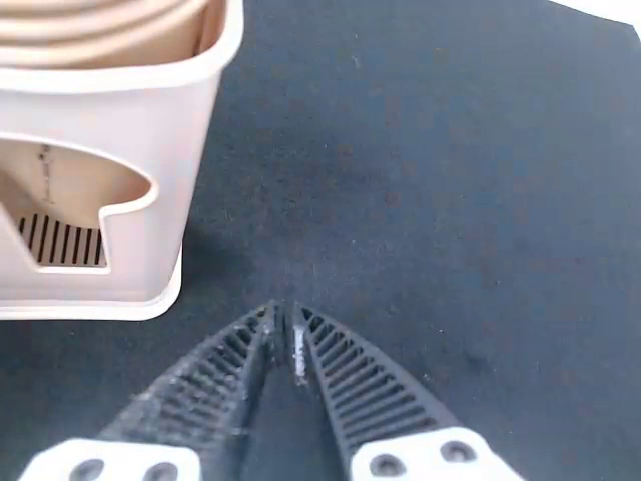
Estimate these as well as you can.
How far does the camera sit from point (346, 258)?
Answer:
27.4 centimeters
Could you figure out which of point (198, 456) and point (233, 217) is farther away?
Answer:
point (233, 217)
How much extra distance from the camera does point (18, 411) have compared with point (381, 394)?
Answer:
10.0 centimeters
Distance of point (577, 371) from the lens?
Answer:
30.0 centimeters
Work out how far point (638, 143) is from the camera's viewpoint.
Answer:
42.6 centimeters
